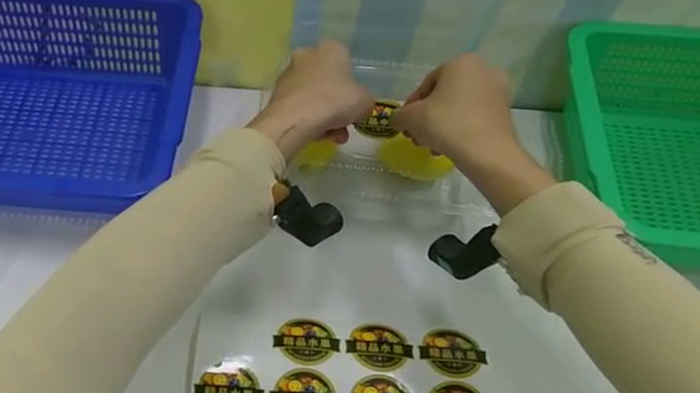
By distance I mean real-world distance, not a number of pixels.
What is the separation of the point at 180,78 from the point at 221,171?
24.0 cm

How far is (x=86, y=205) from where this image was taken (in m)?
0.566

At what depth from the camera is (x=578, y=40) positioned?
641 millimetres

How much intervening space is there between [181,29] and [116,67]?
4.49 inches

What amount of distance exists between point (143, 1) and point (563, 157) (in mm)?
457

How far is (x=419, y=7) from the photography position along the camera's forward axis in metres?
0.596

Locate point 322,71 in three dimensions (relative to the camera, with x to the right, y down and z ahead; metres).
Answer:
(-0.021, -0.100, 0.458)

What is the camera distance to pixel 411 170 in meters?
0.627

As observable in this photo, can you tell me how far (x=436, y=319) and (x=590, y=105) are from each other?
24.1cm

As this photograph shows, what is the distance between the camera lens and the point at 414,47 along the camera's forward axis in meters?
0.638

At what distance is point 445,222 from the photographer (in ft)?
2.058

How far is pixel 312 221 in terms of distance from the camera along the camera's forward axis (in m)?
0.424

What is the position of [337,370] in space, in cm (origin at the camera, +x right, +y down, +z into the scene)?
(-1.1, 15.4, 50.2)

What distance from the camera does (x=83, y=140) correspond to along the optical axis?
1.992 ft

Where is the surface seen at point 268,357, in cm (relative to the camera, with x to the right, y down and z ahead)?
(-6.5, 14.4, 50.0)

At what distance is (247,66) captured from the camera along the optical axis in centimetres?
66.5
